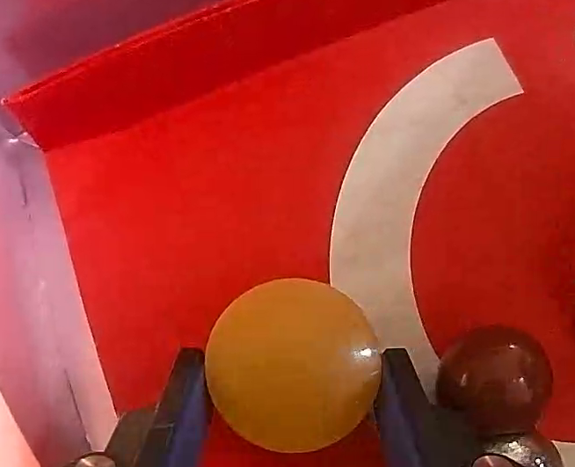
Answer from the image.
Which is further off, the point at (123,156) or the point at (18,61)?
point at (123,156)

Of the point at (343,16) and the point at (29,449), which lies nearer to the camera?
point at (29,449)

Which is nearer to us in this shot, the point at (2,386) or the point at (384,324)?
point at (2,386)

Estimate the real-world distance between the point at (384,324) and the point at (29,449). Report lengths in millimetres.
89

For this image, determine the depth of the point at (495,38). Report lengths in millimetres.
147

Distance from the point at (18,61) to the point at (2,386)? Report lengths in millimetres.
82

